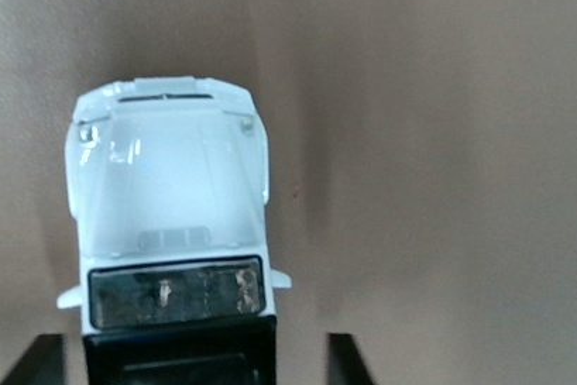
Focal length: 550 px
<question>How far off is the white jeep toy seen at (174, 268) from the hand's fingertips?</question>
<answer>2.0in away.</answer>
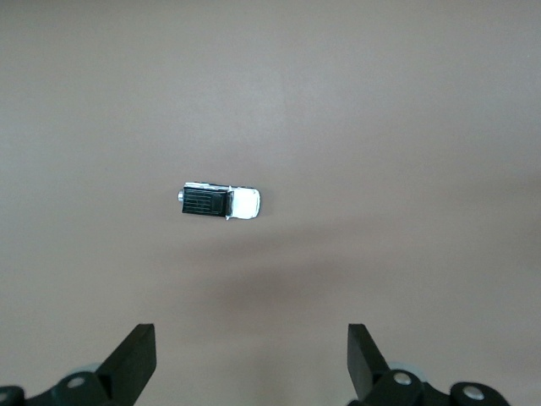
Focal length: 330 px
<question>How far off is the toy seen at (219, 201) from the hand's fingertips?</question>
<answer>14.7in away.</answer>
